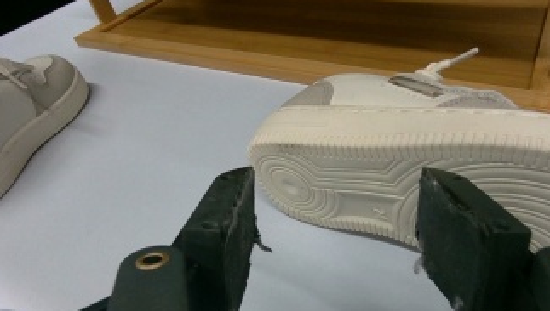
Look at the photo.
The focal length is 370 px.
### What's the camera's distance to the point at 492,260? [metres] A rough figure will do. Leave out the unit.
0.07

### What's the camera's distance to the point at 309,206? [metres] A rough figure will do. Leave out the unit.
0.18

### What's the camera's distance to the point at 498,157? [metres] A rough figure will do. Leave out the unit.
0.11

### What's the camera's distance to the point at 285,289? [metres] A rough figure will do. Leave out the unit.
0.16

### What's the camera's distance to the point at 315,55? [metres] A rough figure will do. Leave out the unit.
0.31

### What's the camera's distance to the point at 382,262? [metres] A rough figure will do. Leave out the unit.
0.16

